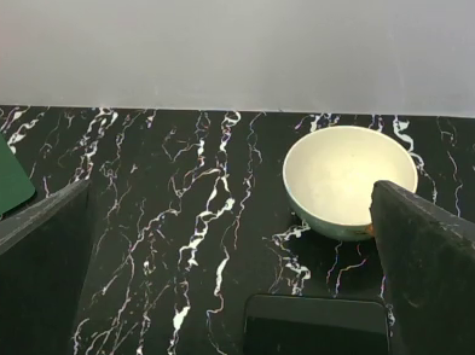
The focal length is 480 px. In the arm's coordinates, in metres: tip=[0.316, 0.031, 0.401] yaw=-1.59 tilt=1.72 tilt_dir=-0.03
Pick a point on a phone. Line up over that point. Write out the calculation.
Phone: pixel (325, 335)
Going straight down, the gripper lands: below the picture
Error right in the picture ≈ 0.056 m
Error up in the picture ≈ 0.128 m
Picture right, in the arm's axes = (cos(yaw), sin(yaw)) = (cos(-1.59), sin(-1.59)) = (-0.019, -1.000)
Picture up, in the arm's axes = (-sin(yaw), cos(yaw)) = (1.000, -0.019)
Move = error right × picture right + error up × picture up = 0.056 × (-0.019, -1.000) + 0.128 × (1.000, -0.019) = (0.127, -0.058) m
Goal = tip + move = (0.316, 0.031) + (0.127, -0.058) = (0.443, -0.027) m
Distance to move = √(0.127² + (-0.058)²) = 0.140 m
Already lined up (within 0.02 m)? 0.140 ≥ 0.02, so no
